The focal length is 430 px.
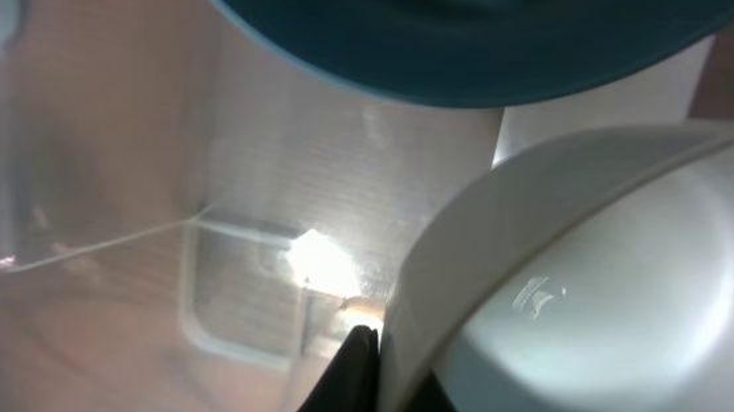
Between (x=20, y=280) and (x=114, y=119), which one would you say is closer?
(x=114, y=119)

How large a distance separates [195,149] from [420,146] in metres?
0.114

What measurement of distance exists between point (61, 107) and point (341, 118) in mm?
153

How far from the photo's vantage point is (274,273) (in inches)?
8.98

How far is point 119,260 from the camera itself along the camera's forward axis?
24.6 centimetres

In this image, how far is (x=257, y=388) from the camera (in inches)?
9.82

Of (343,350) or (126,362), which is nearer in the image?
(343,350)

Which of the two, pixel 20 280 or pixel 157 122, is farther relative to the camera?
pixel 20 280

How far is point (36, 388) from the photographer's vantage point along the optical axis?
0.938ft

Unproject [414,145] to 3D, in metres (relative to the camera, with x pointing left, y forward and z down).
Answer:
(-0.022, 0.195, -0.028)

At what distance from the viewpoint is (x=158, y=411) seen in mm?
270

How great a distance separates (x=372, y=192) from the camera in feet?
0.675

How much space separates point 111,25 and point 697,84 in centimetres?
26.5

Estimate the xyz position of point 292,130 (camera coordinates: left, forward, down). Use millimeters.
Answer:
(36, 206, -36)

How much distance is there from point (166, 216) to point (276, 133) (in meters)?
0.080

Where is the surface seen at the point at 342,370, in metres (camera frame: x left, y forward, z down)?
(0.004, 0.070, 0.027)

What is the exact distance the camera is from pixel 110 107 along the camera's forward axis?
223mm

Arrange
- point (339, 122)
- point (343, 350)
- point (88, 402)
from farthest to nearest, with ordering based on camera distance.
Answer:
point (88, 402), point (339, 122), point (343, 350)

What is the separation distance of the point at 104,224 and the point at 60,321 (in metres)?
0.077

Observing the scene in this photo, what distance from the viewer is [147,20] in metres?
0.207

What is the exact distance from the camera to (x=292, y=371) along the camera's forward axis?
0.242 meters

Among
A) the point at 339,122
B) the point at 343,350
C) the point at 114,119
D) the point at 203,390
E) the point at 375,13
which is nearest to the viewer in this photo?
the point at 343,350

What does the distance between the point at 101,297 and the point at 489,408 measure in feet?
0.767
